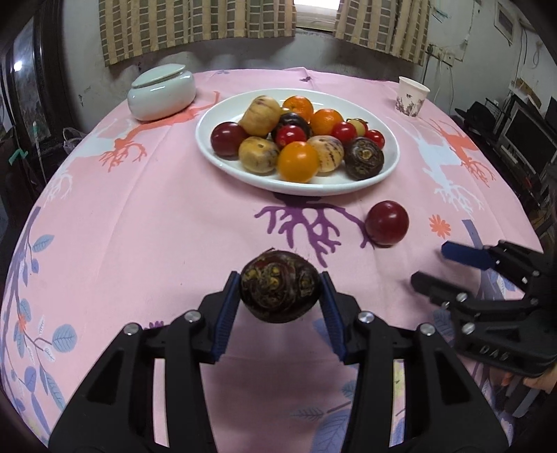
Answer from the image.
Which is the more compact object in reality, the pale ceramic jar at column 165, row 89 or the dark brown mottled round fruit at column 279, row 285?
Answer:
the dark brown mottled round fruit
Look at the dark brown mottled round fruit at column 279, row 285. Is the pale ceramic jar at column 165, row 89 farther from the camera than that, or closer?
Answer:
farther
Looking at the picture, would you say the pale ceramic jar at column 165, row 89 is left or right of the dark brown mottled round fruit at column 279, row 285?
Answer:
left
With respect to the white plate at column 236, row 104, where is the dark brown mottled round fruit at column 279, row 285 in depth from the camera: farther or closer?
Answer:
closer
